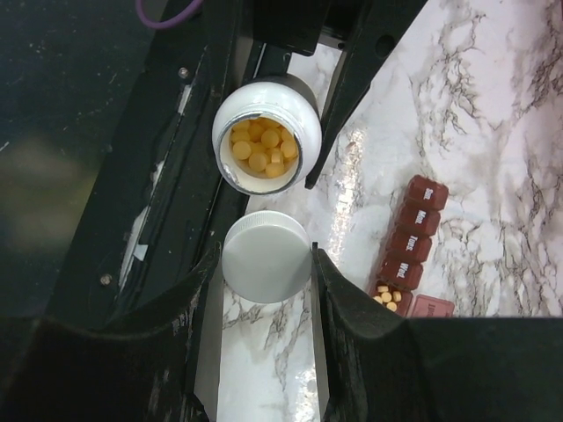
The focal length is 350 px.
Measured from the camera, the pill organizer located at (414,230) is 0.339 metres away.
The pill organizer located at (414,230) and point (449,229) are 0.053 metres apart.
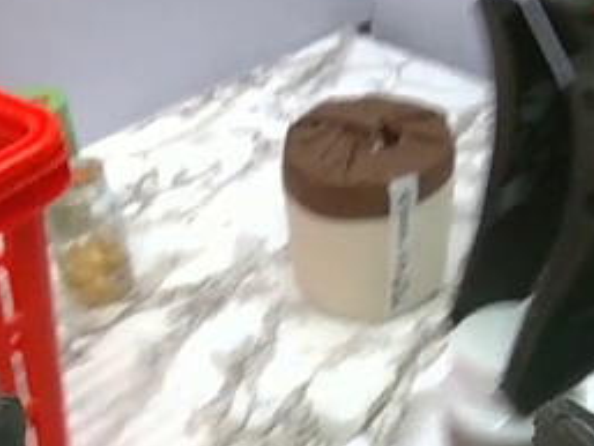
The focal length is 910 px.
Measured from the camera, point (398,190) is 0.547 metres away.
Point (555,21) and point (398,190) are 0.284 metres apart.
